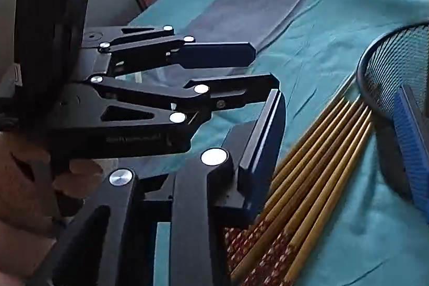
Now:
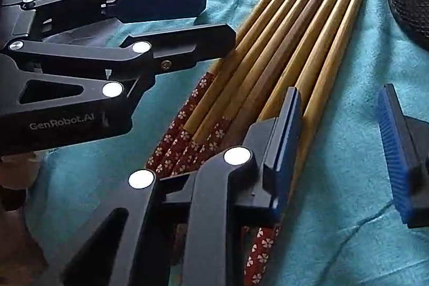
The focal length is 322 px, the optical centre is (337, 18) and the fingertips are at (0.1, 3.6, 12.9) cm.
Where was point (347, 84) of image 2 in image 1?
[343, 209]
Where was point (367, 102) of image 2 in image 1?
[354, 222]
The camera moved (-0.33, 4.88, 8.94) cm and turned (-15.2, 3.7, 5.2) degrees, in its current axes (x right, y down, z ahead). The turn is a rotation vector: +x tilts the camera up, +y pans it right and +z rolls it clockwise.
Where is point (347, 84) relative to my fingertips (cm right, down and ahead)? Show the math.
Same point in image 1: (343, 209)
Lens distortion: too large to triangulate
Depth ≈ 13.5 cm
Right of the camera = (x - centre x) × depth / focal length = (347 - 337) × 13.5 / 322 = 0.4 cm
Down from the camera = (y - centre y) × depth / focal length = (84 - 18) × 13.5 / 322 = 2.8 cm
From the fingertips = (right, down, depth) - fingertips = (0.4, 2.8, 13.5) - (0.1, 3.6, 12.9) = (0.3, -0.8, 0.6) cm
If I closed now, would that point be between the fingertips? maybe
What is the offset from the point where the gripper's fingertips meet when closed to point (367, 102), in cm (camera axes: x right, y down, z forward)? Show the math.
Same point in image 1: (354, 222)
Lens distortion: too large to triangulate
Depth ≈ 12.8 cm
Right of the camera = (x - centre x) × depth / focal length = (367 - 337) × 12.8 / 322 = 1.2 cm
Down from the camera = (y - centre y) × depth / focal length = (102 - 18) × 12.8 / 322 = 3.3 cm
From the fingertips = (right, down, depth) - fingertips = (1.2, 3.3, 12.8) - (0.1, 3.6, 12.9) = (1.1, -0.3, -0.1) cm
If I closed now, would that point be between the fingertips? yes
